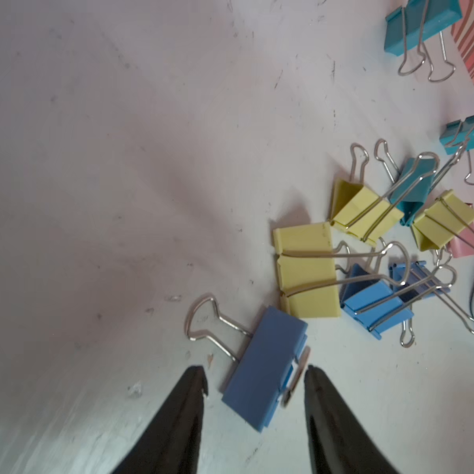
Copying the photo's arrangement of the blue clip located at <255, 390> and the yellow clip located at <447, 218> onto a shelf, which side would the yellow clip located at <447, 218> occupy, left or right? right
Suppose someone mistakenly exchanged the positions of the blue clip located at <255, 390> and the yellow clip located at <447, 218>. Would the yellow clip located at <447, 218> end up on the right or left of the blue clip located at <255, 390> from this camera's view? left
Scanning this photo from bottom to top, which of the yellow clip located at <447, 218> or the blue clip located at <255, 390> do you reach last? the yellow clip
